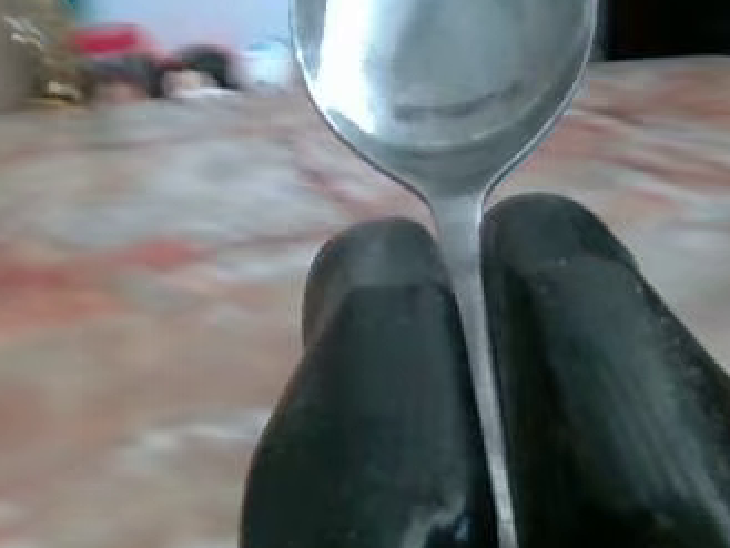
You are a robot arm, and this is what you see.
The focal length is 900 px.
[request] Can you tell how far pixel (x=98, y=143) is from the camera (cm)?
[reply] About 83.9 cm.
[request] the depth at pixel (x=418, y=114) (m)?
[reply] About 0.116 m.
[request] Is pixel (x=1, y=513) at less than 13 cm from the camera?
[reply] No.
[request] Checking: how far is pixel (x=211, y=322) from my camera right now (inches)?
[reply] About 17.0 in.
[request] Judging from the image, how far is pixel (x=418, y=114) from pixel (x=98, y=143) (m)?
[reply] About 0.774 m.
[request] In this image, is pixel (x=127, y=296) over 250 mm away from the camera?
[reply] Yes.
